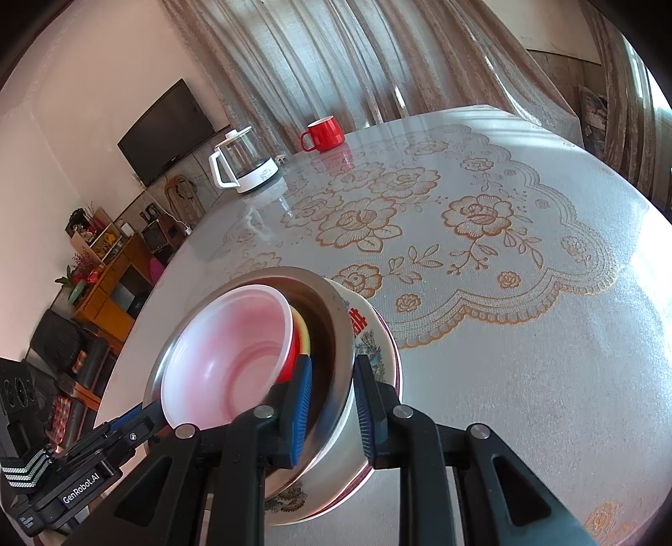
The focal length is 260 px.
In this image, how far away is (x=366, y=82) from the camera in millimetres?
1271

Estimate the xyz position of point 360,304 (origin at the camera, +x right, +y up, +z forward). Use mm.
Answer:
(20, -8, 177)

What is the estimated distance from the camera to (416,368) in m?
0.172

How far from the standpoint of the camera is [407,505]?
0.044m

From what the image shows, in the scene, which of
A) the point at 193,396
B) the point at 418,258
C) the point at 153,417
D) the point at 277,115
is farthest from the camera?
the point at 277,115

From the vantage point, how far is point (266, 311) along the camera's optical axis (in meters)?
0.160

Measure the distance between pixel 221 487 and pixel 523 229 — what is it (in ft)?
0.988

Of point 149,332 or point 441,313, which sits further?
point 149,332

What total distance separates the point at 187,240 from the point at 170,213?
2.001 metres

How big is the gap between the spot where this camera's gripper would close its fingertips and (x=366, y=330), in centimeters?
4.4

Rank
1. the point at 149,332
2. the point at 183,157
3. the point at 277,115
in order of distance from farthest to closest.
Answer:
the point at 183,157 > the point at 277,115 > the point at 149,332

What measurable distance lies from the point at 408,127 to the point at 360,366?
0.673m

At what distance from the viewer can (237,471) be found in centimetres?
5.2

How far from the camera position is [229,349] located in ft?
0.572

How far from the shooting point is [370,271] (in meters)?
0.256

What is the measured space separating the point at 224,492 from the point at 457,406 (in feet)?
0.482

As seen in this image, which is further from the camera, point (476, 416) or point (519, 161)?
point (519, 161)

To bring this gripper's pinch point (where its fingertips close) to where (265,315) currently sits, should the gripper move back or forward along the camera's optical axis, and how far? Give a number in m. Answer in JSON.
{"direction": "forward", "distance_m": 0.033}

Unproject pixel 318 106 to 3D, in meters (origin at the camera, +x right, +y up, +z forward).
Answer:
(-0.077, 1.266, 1.420)

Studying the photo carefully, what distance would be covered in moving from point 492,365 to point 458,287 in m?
0.076

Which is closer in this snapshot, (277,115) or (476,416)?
(476,416)

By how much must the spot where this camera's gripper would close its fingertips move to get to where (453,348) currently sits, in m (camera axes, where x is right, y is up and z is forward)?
(0.088, -0.003, 0.039)

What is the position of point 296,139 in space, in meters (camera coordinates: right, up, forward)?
(-0.244, 1.122, 1.630)

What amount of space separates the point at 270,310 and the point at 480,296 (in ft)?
0.531

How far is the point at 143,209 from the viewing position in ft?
6.852

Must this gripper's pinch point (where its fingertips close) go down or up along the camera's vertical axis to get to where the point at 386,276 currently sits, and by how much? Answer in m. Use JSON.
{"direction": "up", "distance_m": 0.053}

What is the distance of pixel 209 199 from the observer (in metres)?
2.070
